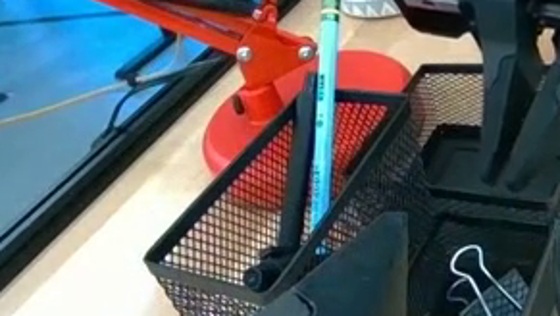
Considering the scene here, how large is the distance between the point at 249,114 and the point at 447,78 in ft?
0.428

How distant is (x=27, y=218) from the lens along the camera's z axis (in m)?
0.436

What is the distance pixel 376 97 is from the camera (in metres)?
0.252

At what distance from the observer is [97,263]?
0.396 meters

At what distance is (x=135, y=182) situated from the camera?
0.462 metres

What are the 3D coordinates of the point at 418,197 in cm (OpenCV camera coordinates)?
(5.9, 1.7, 25.8)

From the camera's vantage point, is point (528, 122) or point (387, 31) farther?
point (387, 31)

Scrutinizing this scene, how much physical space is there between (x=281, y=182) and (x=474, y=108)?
0.503 ft

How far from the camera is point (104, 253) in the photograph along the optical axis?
0.403m

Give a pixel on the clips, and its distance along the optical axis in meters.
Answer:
(482, 303), 0.254 meters

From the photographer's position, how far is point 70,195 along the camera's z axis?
0.452 meters

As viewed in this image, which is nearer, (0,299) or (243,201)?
(243,201)

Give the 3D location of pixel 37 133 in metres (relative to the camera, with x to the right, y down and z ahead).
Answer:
(-0.981, -0.104, 2.829)

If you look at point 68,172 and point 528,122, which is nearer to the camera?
point 528,122

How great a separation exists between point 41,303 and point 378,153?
244 mm

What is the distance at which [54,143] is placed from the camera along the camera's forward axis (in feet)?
8.864

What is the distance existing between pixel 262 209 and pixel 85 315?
0.158m

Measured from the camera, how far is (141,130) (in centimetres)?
49.7
